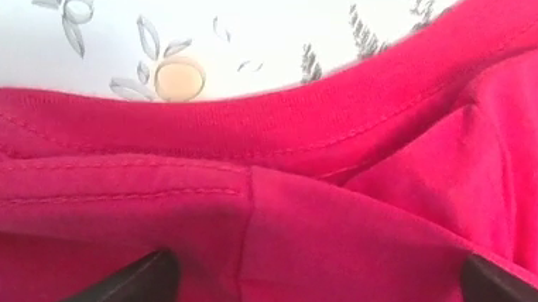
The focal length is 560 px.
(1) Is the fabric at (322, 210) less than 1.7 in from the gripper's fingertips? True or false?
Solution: True.
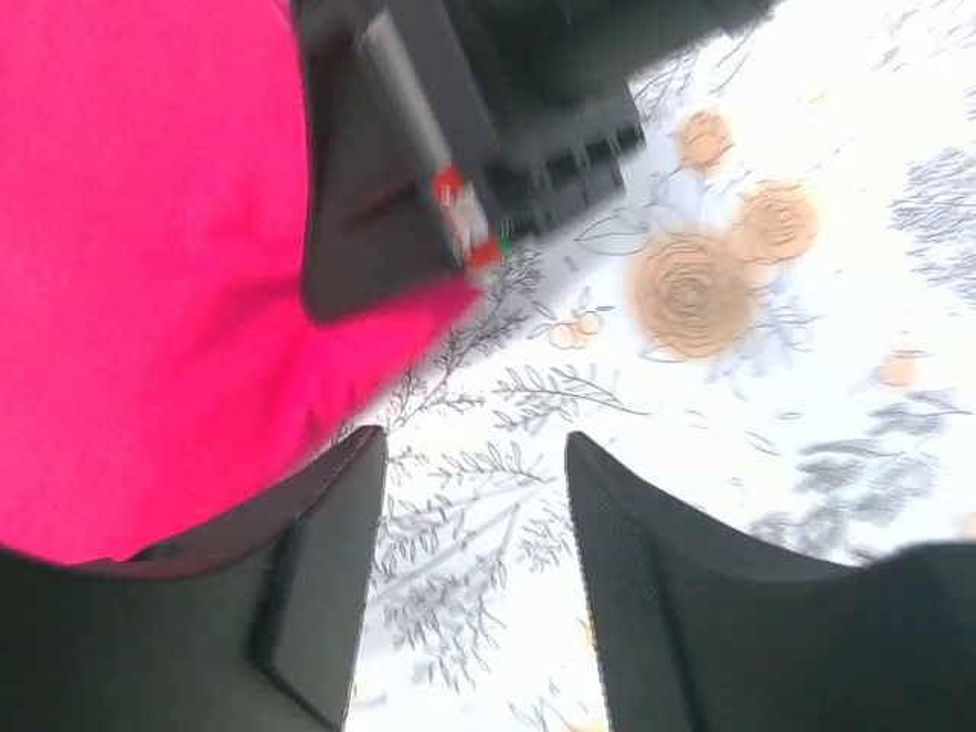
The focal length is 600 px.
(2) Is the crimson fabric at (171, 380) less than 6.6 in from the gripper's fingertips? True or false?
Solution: True.
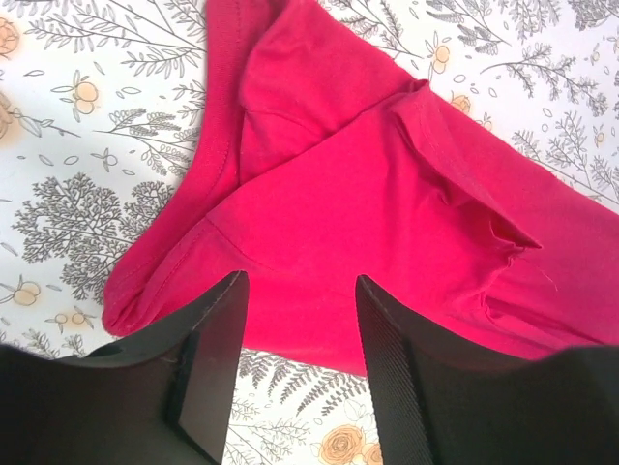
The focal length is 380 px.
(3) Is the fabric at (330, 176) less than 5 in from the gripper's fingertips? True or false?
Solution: True.
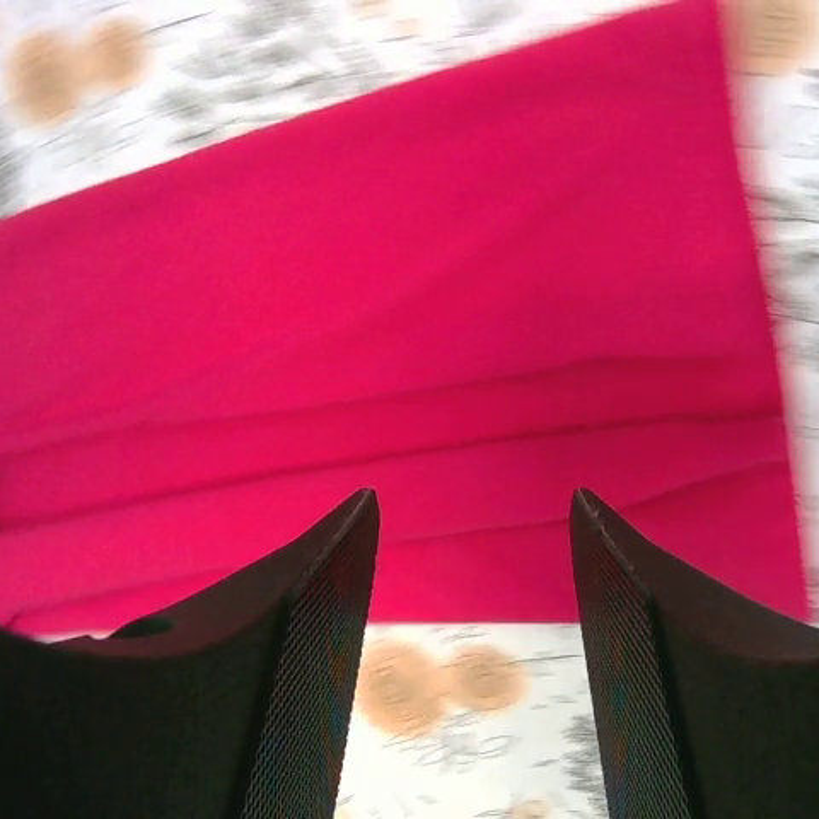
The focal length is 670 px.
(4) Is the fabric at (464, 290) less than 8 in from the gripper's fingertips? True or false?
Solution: True.
